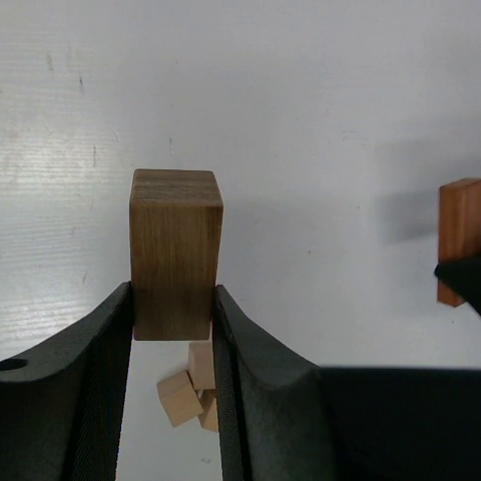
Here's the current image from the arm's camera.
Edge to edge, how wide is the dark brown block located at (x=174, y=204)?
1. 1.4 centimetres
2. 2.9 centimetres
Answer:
2
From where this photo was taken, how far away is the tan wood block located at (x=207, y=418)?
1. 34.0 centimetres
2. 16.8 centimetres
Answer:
1
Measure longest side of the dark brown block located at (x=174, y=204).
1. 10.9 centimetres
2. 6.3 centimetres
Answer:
2
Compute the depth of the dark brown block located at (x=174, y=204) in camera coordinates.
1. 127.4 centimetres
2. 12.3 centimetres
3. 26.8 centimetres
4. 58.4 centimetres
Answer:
2
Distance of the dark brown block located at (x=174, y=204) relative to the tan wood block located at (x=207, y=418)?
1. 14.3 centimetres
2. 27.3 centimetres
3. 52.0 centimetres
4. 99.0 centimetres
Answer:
2
